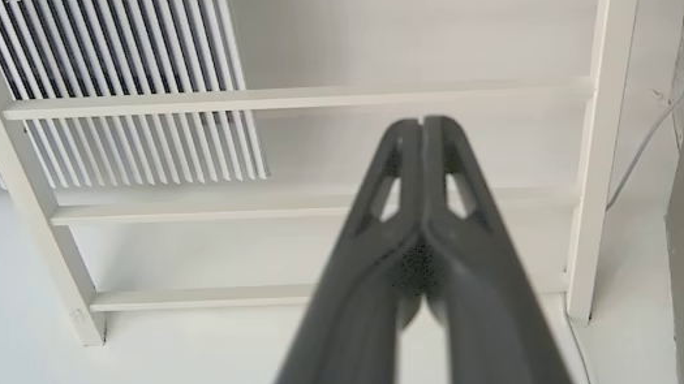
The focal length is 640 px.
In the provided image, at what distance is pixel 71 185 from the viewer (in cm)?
110.9

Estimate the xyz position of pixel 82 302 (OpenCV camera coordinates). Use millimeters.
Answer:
(-434, 181, 1153)

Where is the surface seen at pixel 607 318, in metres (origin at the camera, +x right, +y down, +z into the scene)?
(0.452, 0.215, 1.093)

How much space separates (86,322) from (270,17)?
2.012 feet

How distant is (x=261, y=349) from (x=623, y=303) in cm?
62.9

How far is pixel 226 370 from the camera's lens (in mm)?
1182

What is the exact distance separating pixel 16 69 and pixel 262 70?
37.6 cm

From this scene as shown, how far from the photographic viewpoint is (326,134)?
45.92 inches

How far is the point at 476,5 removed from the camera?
100.1 centimetres

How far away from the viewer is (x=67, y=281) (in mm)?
1121

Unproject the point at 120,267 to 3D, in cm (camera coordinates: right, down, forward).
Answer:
(-39.3, 13.0, 120.8)

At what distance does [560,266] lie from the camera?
3.537 feet

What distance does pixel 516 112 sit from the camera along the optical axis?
43.42 inches

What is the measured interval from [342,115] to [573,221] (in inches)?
17.30

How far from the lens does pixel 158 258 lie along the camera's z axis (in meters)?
1.201

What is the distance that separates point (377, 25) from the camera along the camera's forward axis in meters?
1.042
